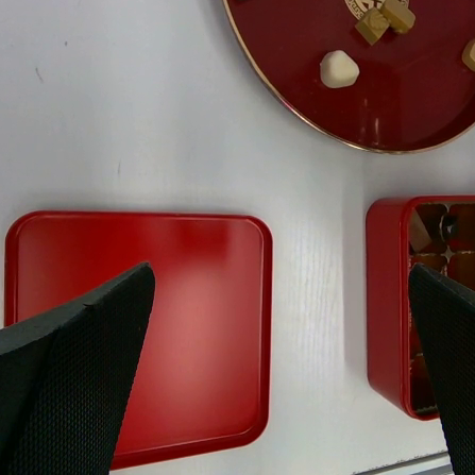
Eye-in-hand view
The chocolate near x=339, y=68 and the round red plate near x=427, y=92: distance? Answer in a sentence.
Answer:
The distance from the chocolate to the round red plate is 102 millimeters.
What's the actual width across the chocolate? Tell me briefly.
Answer:
The chocolate is approximately 32 millimeters in width.
Depth to the red box, please. Tell me briefly.
Answer:
The camera depth at the red box is 349 millimeters.
